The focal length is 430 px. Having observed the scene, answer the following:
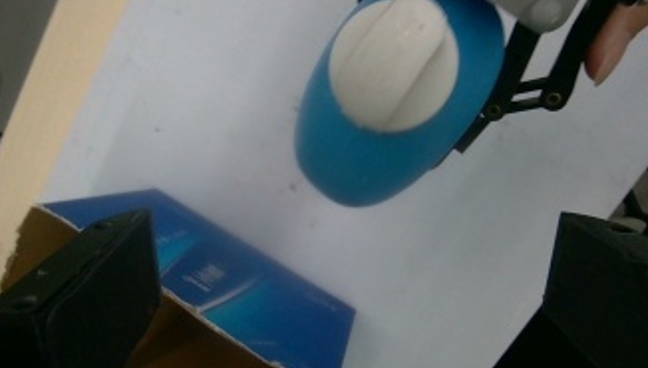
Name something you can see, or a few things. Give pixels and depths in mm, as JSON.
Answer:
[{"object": "bottle", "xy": [352, 158], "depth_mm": 136}, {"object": "box", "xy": [225, 297], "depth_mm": 319}]

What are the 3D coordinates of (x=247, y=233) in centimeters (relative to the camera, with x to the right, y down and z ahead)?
(-7.9, 5.2, 44.2)

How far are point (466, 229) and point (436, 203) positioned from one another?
0.037 m

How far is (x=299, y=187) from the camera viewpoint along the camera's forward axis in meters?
0.429

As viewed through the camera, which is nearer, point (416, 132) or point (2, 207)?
point (416, 132)

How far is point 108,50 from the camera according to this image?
44.8 centimetres

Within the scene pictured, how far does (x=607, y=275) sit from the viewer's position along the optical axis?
0.079m

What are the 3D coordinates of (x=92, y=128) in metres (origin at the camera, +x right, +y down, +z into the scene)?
(-0.252, -0.060, 0.459)

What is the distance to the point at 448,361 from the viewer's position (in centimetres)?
42.3

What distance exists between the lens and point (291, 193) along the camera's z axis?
0.431 metres

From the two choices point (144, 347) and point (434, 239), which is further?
point (434, 239)

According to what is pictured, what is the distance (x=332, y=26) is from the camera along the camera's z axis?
0.410 m

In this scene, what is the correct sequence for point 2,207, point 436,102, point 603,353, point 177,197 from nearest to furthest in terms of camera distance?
point 603,353, point 436,102, point 177,197, point 2,207

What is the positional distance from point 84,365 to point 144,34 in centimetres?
44.1

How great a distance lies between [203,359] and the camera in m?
0.398

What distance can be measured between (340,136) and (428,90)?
0.033 m

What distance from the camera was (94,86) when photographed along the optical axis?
17.90 inches

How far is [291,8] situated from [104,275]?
388 millimetres
